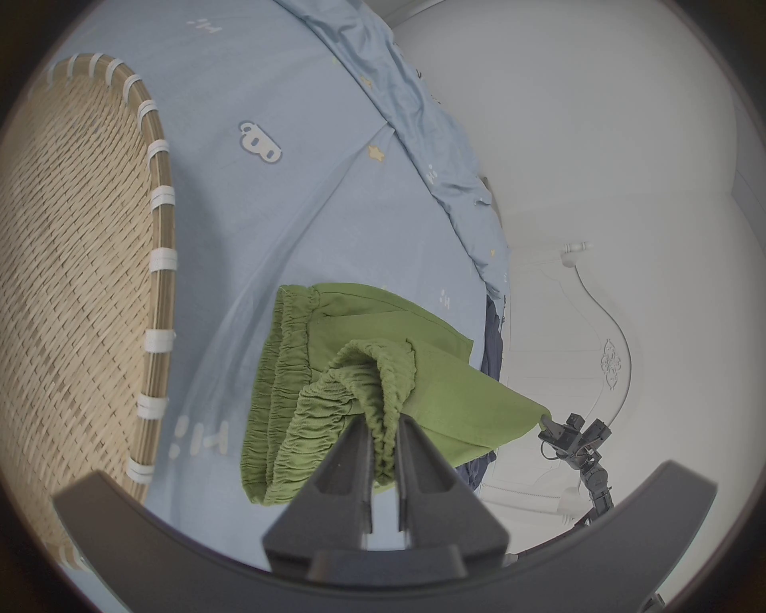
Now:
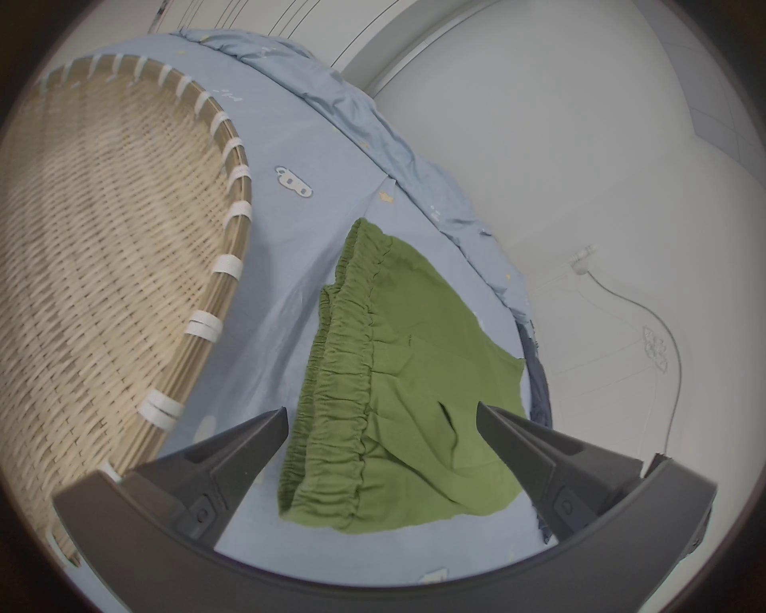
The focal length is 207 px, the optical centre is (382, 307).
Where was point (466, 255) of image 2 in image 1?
[454, 224]
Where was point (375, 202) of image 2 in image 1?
[359, 162]
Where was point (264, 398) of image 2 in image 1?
[223, 395]
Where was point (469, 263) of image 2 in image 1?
[455, 232]
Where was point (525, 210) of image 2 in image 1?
[533, 183]
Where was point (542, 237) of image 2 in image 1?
[542, 215]
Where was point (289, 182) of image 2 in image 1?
[253, 143]
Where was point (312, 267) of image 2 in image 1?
[268, 260]
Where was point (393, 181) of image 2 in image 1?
[391, 130]
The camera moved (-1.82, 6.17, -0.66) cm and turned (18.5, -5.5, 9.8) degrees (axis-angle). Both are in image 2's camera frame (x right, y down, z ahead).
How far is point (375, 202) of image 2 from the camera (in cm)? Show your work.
Match in image 1: (359, 162)
Lens distortion: too large to triangulate
Depth by eye ≈ 30.8 cm
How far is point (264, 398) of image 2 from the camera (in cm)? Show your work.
Match in image 1: (223, 395)
Lens distortion: too large to triangulate
Depth by eye ≈ 10.4 cm
